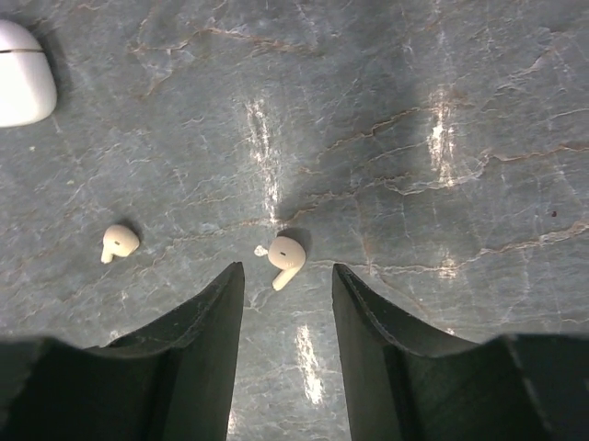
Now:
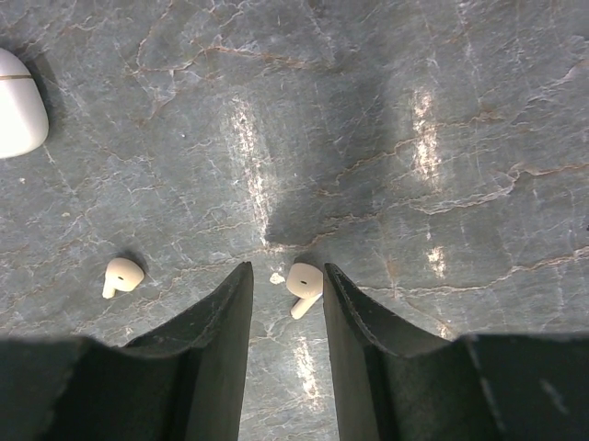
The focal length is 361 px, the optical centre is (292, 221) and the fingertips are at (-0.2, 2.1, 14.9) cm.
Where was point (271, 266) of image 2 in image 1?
[256, 239]
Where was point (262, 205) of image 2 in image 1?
[248, 180]
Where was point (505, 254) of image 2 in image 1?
[474, 237]
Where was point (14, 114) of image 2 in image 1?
[25, 85]
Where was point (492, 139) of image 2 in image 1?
[463, 124]
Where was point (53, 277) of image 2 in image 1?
[58, 242]
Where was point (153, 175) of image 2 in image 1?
[150, 147]
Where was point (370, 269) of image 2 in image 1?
[347, 246]
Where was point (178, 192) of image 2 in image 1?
[172, 165]
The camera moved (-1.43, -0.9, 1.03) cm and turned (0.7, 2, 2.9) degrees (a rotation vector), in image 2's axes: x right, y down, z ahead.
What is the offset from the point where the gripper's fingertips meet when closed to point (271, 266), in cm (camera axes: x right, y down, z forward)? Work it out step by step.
Same point in image 1: (256, 239)
Lens distortion: small
With the camera's turn undone = (256, 239) rotated by (-0.7, -2, -2.9) degrees = (244, 246)
Parallax in x = 244 − 271 = -27 px
Pixels from centre = 244 − 292 = -48 px
Depth = (focal length × move right − pixels from centre × move ahead) ÷ parallax = (361 × (-1.43) − (-48) × 1.03) ÷ (-27) = (-516.23 − (-49.44)) ÷ (-27) = -466.79 ÷ (-27) = 17.3 cm
Right of the camera = (x − centre x) × depth ÷ focal length = (271 − 292) × 17.3 ÷ 361 = -1.0 cm
Down from the camera = (y − centre y) × depth ÷ focal length = (266 − 221) × 17.3 ÷ 361 = 2.2 cm
Offset = (right, down, depth) − fingertips = (-1.0, 2.2, 17.3) − (-0.2, 2.1, 14.9) = (-0.8, 0.1, 2.4) cm
Would closing now pinch that exact spot? no
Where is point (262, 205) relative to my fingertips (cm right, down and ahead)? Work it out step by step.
Same point in image 1: (248, 180)
Lens distortion: small
With the camera's turn undone = (248, 180) rotated by (-0.7, -2, -2.9) degrees = (233, 187)
Parallax in x = 233 − 262 = -29 px
Pixels from centre = 233 − 292 = -59 px
Depth = (focal length × move right − pixels from centre × move ahead) ÷ parallax = (361 × (-1.43) − (-59) × 1.03) ÷ (-29) = (-516.23 − (-60.77)) ÷ (-29) = -455.46 ÷ (-29) = 15.7 cm
Right of the camera = (x − centre x) × depth ÷ focal length = (262 − 292) × 15.7 ÷ 361 = -1.3 cm
Down from the camera = (y − centre y) × depth ÷ focal length = (205 − 221) × 15.7 ÷ 361 = -0.7 cm
Offset = (right, down, depth) − fingertips = (-1.3, -0.7, 15.7) − (-0.2, 2.1, 14.9) = (-1.1, -2.8, 0.8) cm
Would closing now pinch that exact spot? no
